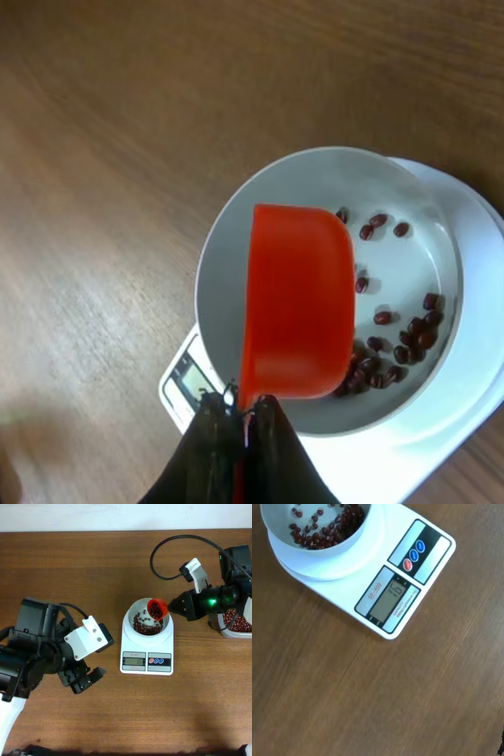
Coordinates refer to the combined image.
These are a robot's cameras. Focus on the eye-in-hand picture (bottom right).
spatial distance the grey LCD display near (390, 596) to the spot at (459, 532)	13 cm
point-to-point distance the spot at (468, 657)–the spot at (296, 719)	22 cm
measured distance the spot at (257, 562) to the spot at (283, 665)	14 cm
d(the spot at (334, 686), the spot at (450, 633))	16 cm
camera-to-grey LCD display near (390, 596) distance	33 cm
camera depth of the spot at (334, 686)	34 cm
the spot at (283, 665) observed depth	35 cm
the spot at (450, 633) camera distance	34 cm
